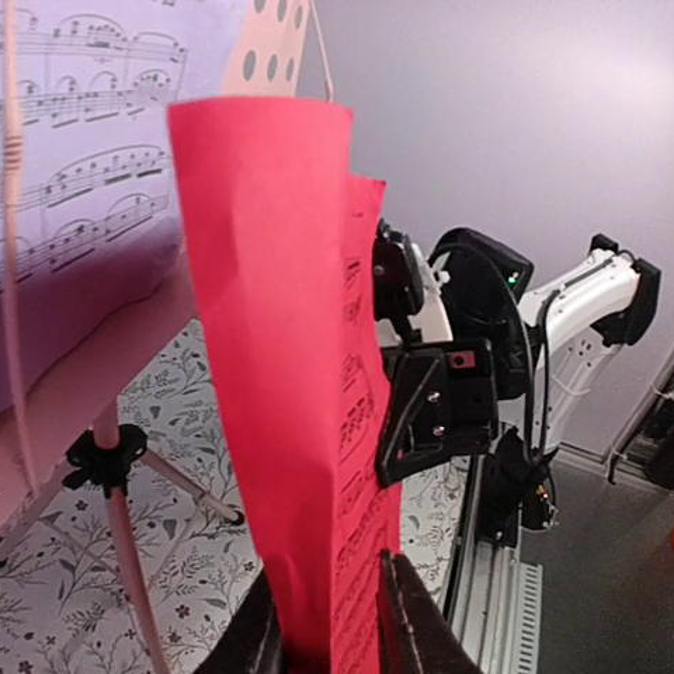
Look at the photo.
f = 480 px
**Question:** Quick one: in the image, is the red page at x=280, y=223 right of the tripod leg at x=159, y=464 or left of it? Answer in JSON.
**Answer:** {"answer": "right"}

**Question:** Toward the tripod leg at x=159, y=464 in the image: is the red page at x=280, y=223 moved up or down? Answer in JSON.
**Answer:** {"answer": "down"}

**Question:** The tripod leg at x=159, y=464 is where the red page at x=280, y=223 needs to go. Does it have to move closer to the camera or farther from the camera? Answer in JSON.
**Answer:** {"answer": "farther"}

